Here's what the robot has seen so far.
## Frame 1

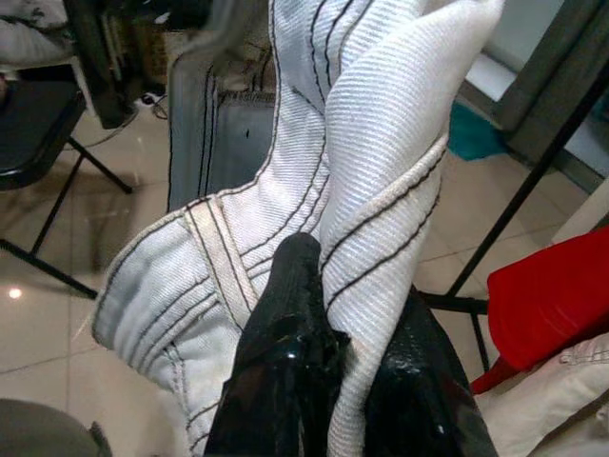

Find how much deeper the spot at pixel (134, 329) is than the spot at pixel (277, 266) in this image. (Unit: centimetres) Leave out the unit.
4.3
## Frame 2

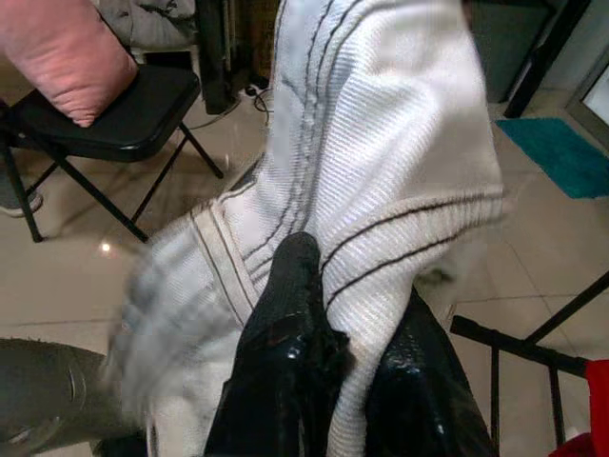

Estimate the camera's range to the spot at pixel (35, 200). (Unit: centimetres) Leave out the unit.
113.3
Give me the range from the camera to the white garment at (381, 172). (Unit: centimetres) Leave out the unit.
7.2
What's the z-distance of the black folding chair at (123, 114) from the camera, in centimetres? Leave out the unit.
87.5
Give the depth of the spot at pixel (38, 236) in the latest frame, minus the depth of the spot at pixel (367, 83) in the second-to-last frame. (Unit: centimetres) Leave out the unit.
99.0
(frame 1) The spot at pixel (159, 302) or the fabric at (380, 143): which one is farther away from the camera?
spot at pixel (159, 302)
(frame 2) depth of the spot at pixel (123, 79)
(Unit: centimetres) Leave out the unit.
88.8
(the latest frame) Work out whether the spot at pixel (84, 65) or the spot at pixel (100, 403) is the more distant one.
spot at pixel (84, 65)
